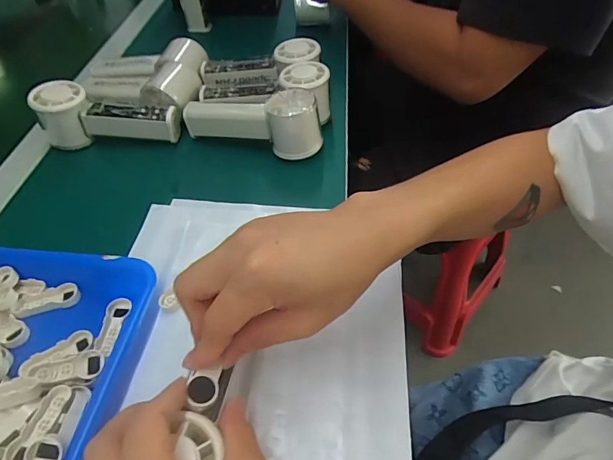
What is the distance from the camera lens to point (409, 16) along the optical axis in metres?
0.515

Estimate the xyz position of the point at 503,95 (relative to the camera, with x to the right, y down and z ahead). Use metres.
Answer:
(0.252, -0.172, 0.515)

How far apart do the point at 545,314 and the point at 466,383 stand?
93.1 centimetres

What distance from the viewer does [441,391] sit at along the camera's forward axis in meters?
0.424

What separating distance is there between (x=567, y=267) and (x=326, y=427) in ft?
3.649

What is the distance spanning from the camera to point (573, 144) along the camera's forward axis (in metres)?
0.303

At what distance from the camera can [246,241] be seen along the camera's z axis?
21.4 cm

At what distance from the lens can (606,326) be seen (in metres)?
1.156

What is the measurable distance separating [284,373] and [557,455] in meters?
0.239

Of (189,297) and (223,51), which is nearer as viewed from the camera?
(189,297)

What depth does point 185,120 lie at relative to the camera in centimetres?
45.8

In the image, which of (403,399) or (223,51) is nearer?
(403,399)

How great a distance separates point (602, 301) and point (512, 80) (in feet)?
3.098

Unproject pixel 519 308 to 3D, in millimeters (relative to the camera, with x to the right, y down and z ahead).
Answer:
(627, 232, 1191)

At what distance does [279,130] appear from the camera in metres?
0.429

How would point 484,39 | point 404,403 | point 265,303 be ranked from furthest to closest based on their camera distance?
point 484,39 → point 404,403 → point 265,303

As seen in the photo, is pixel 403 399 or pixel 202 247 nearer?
pixel 403 399

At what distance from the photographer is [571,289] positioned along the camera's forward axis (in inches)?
45.01

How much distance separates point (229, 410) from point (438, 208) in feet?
0.592

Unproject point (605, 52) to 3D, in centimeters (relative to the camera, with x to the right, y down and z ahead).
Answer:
(35.5, -21.1, 48.0)

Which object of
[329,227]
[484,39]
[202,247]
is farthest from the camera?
[484,39]

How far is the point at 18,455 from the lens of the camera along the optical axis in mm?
243

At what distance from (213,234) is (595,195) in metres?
0.309
